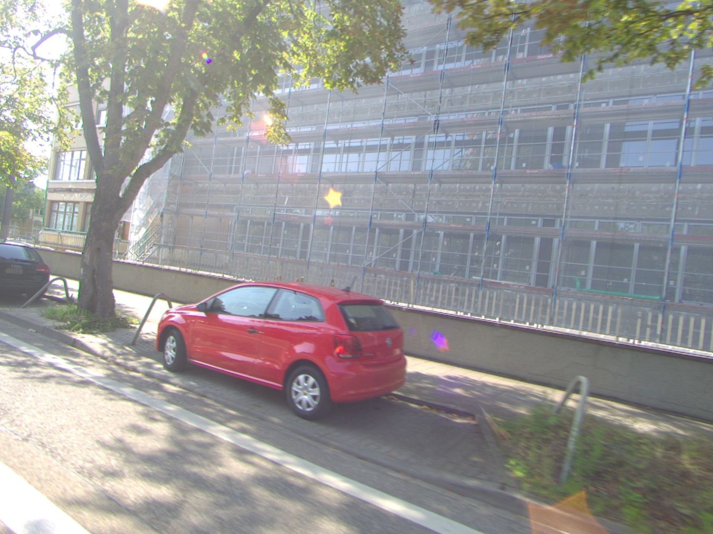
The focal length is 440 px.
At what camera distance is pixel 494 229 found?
16145 mm

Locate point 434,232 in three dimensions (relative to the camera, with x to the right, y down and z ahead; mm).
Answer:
(3270, -1412, 18354)

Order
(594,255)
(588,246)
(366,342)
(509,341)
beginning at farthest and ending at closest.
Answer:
(594,255) > (588,246) > (509,341) > (366,342)

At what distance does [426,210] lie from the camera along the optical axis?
1754 centimetres

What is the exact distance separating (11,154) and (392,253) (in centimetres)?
1429

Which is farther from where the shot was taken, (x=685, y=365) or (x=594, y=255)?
(x=594, y=255)

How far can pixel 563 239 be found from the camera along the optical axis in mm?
14759

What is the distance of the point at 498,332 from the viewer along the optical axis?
835 centimetres

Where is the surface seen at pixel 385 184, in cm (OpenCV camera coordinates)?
(123, -335, 1871)

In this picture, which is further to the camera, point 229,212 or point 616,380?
point 229,212

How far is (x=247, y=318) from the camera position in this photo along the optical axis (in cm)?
558

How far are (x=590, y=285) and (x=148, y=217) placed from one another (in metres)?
27.7

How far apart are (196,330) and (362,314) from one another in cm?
235

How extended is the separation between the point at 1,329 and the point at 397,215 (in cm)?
1504

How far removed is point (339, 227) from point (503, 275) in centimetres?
761

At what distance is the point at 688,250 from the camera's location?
505 inches

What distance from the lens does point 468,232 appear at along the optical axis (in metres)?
16.6

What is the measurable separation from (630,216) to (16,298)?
1871 cm

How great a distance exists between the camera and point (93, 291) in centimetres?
884

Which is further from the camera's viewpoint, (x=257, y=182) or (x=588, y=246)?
(x=257, y=182)

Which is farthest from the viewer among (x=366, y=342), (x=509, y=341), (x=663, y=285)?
(x=663, y=285)

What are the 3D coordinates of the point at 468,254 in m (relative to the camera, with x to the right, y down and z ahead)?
(4.60, -0.49, 17.99)

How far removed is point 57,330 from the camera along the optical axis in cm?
753
